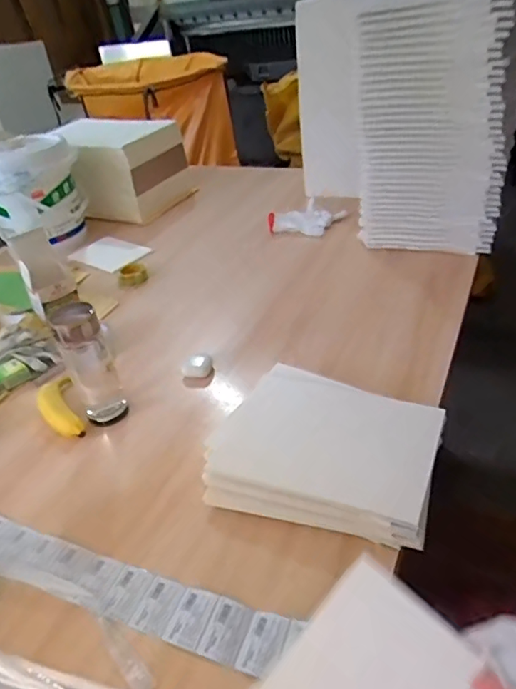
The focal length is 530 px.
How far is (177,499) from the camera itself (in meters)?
0.676

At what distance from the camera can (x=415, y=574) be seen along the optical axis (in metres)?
1.066

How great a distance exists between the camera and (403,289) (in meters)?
1.046

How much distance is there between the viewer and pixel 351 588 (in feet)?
1.388

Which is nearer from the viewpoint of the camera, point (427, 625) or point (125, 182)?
point (427, 625)

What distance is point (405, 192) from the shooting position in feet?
3.640

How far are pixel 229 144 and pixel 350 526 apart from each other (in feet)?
8.172

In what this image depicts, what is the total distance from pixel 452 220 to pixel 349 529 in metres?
0.752

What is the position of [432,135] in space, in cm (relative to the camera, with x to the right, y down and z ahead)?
(33.2, -39.7, 100.6)

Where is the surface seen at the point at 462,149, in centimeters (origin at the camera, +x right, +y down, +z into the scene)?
(38.5, -36.7, 99.3)

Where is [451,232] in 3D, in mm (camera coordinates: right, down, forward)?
(411, -239, 1122)

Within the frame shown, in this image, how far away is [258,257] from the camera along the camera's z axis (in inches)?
43.87

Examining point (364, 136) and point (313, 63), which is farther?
point (313, 63)

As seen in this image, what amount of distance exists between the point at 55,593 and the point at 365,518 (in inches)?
13.94

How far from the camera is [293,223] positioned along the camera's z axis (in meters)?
1.326

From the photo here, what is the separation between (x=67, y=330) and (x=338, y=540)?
44.7cm

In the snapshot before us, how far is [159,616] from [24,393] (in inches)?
19.67

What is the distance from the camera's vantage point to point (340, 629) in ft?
1.367

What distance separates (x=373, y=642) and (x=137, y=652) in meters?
0.257

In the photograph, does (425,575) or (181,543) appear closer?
(181,543)

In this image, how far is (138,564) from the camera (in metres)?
0.617

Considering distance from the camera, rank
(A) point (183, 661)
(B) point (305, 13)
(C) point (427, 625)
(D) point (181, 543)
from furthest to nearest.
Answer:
(B) point (305, 13) → (D) point (181, 543) → (A) point (183, 661) → (C) point (427, 625)

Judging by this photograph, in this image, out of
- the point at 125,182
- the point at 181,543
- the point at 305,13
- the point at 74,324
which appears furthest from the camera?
the point at 125,182
